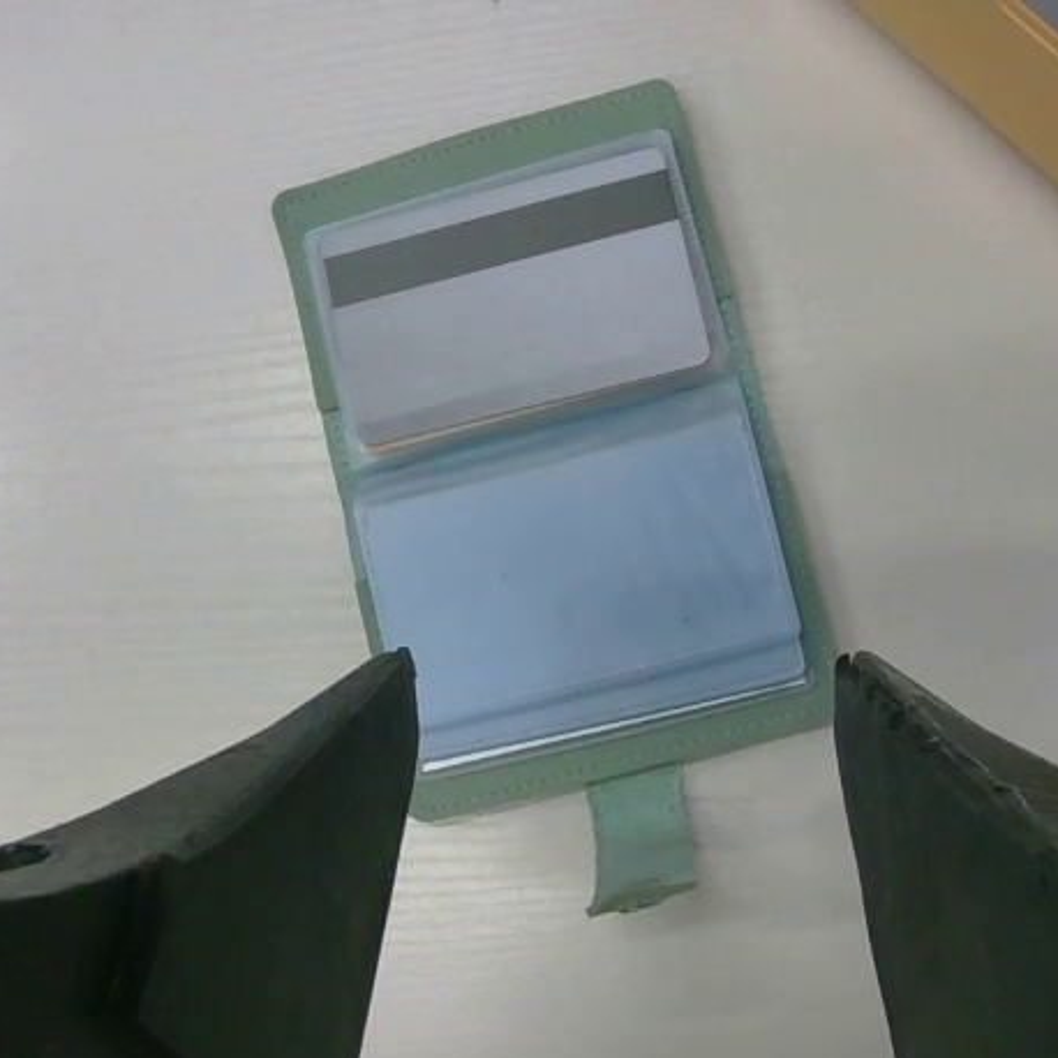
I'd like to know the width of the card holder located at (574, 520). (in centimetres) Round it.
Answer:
roughly 10 centimetres
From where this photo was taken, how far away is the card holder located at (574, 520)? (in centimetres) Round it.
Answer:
Around 23 centimetres.
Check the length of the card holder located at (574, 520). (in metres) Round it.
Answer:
around 0.16 metres
